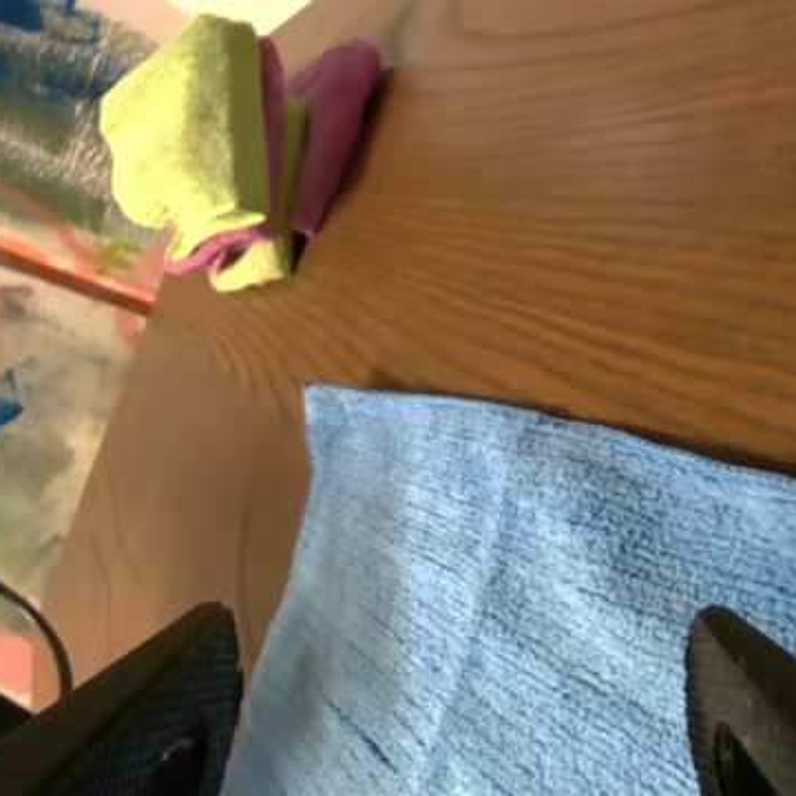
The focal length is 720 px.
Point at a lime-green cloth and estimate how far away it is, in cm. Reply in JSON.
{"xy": [182, 111], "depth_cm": 40.2}
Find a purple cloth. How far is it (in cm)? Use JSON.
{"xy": [334, 85], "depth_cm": 44.1}
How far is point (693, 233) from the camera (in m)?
0.198
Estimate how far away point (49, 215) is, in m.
1.034
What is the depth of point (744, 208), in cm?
18.6
